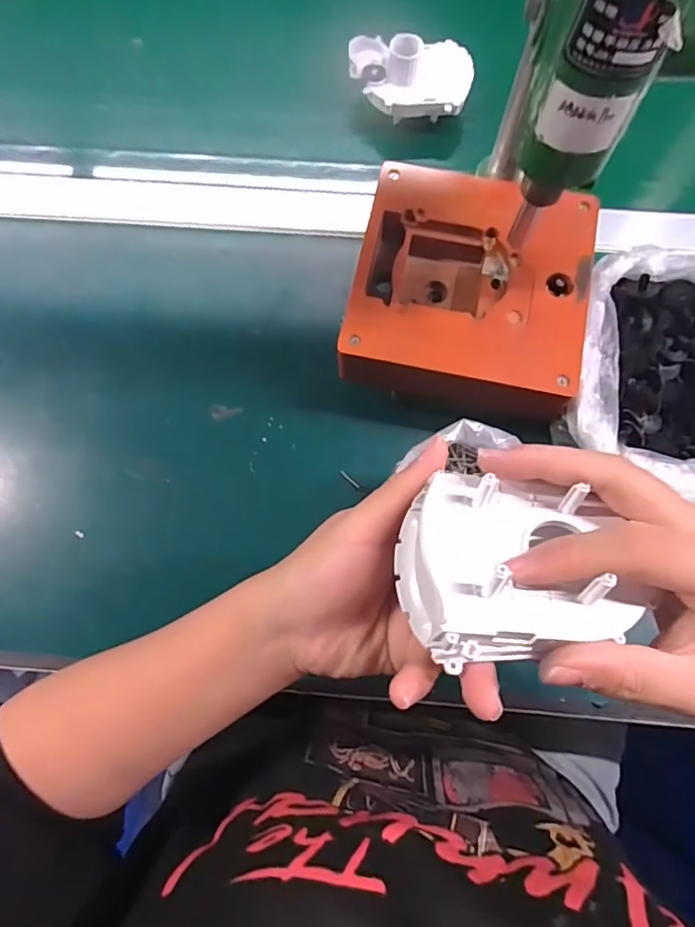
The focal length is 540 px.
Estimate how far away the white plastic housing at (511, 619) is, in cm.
19.7
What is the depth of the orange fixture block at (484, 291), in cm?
38.1
